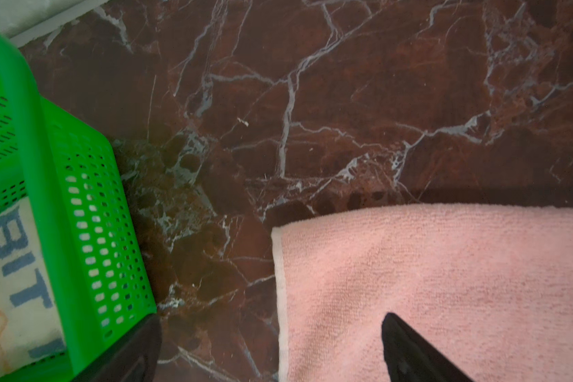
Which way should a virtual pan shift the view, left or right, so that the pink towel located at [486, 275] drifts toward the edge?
left
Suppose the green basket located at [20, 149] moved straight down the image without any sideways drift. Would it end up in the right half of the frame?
no
